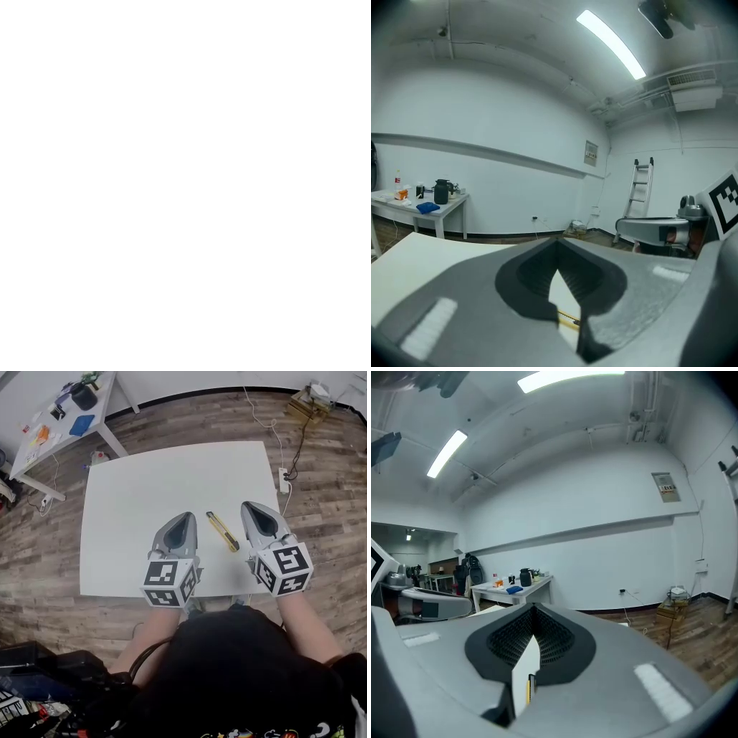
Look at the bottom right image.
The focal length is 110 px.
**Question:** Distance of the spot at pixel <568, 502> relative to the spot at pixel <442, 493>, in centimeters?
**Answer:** 364.9 centimeters

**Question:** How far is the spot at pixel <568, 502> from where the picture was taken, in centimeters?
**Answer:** 167.9 centimeters

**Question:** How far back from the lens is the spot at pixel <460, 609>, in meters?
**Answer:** 0.108 meters

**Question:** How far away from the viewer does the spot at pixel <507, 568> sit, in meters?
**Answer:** 2.193 meters

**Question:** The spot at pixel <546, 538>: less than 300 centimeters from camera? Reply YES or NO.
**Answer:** YES

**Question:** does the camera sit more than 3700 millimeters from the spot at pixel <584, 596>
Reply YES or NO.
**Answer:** NO

